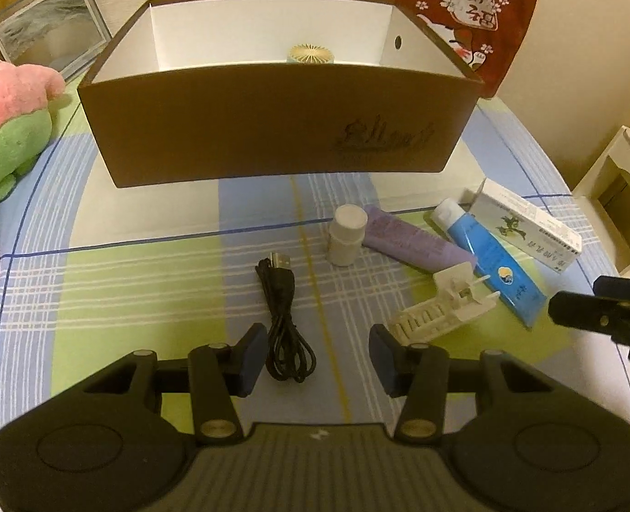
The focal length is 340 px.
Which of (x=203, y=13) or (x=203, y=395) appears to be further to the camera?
(x=203, y=13)

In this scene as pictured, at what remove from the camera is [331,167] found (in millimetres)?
320

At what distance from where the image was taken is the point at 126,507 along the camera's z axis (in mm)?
37

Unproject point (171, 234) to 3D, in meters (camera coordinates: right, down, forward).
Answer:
(-0.122, -0.018, 0.273)

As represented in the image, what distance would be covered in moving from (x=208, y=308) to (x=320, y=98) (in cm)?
18.2

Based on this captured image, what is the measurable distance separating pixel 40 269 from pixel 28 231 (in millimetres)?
55

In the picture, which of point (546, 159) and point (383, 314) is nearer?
point (383, 314)

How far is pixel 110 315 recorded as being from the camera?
0.751ft

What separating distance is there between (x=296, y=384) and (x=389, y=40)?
455 millimetres

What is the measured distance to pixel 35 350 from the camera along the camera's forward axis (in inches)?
7.88

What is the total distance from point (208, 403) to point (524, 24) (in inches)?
21.52

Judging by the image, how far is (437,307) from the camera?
8.82 inches

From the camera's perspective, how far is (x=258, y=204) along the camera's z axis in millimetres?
299

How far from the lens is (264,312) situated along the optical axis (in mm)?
248

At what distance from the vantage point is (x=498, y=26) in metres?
0.352

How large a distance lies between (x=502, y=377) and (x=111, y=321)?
10.01 inches

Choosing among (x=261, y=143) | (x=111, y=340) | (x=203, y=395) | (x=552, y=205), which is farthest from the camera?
(x=552, y=205)

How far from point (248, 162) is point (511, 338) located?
279mm

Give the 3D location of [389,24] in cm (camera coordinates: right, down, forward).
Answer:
(10.6, -33.2, 40.2)

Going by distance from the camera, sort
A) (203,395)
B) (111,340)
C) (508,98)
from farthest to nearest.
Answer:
(508,98) > (111,340) > (203,395)

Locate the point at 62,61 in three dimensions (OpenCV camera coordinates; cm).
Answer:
(-39.7, -30.0, 35.9)

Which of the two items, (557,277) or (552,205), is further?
(552,205)

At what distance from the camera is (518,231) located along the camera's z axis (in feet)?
0.963
